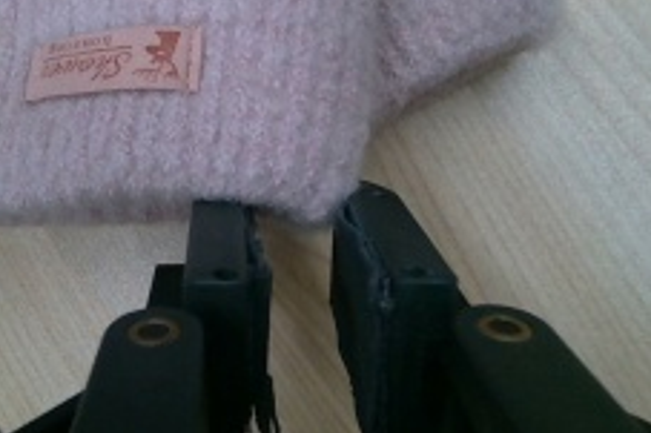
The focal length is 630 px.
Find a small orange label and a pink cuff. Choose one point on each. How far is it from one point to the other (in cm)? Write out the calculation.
Small orange label: pixel (113, 61), depth ~ 9.9 cm
Pink cuff: pixel (147, 130), depth ~ 9.7 cm
Gap in the image plane ~ 1.2 cm
Depth gap = 9.9 - 9.7 = 0.2 cm
Total distance = sqrt(gap in the image plane**2 + depth gap**2) = sqrt(1.2**2 + 0.2**2) = 1.2 cm
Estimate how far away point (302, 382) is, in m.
0.125
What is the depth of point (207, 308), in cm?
7.2
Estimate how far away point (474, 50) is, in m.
0.109
